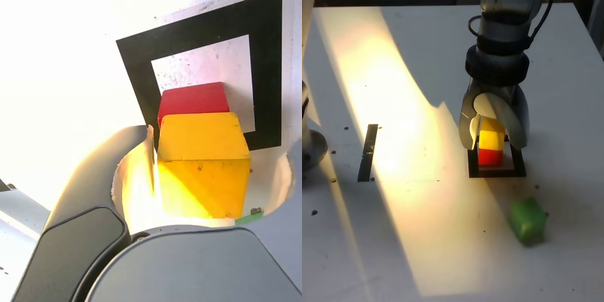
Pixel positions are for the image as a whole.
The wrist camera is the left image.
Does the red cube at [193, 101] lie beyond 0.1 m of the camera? Yes
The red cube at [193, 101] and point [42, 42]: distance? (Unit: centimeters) Around 10.7 cm.
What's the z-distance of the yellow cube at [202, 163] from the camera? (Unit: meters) Close to 0.108 m.
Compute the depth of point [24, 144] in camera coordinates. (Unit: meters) Around 0.220 m.
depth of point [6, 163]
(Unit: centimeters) Looks like 23.8 cm.
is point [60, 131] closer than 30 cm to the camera Yes
